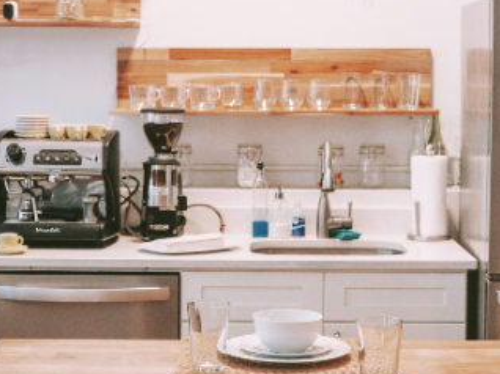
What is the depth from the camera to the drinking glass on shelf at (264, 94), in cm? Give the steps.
Edge pixels: (266, 78), (266, 110)
Physical span across the line of sight ≈ 12.9 cm
Apparent span = 110 - 78 = 32 px
Focal length ≈ 950 px
Distance = focal length * physical span / apparent span = 950 * 12.9 / 32 = 383.0 cm
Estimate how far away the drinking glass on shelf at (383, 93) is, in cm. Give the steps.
Edge pixels: (382, 71), (382, 109)
Physical span across the line of sight ≈ 15.0 cm
Apparent span = 109 - 71 = 38 px
Distance = focal length * physical span / apparent span = 950 * 15.0 / 38 = 375.0 cm
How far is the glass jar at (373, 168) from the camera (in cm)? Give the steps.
Edge pixels: (372, 143), (372, 187)
Physical span across the line of sight ≈ 17.8 cm
Apparent span = 187 - 143 = 44 px
Distance = focal length * physical span / apparent span = 950 * 17.8 / 44 = 384.3 cm
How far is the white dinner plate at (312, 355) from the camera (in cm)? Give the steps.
Edge pixels: (226, 347), (350, 351)
Physical span across the line of sight ≈ 24.3 cm
Apparent span = sqrt((350 - 226)^2 + (351 - 347)^2) = 124 px
Distance = focal length * physical span / apparent span = 950 * 24.3 / 124 = 186.2 cm
